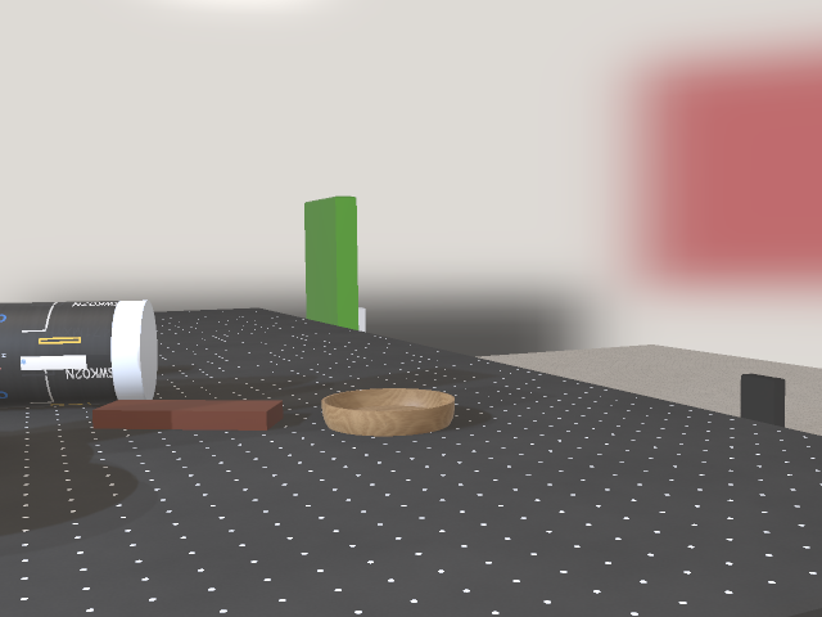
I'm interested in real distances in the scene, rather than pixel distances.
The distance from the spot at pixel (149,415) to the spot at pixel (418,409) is 13.2 cm.
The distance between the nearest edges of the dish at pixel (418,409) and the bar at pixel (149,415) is 2.3 cm.
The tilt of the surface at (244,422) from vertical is 0 degrees.
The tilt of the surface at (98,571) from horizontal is 0 degrees.
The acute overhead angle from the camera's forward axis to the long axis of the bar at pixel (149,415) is 84 degrees.
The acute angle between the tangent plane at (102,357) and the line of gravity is 1 degree.
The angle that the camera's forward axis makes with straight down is 86 degrees.
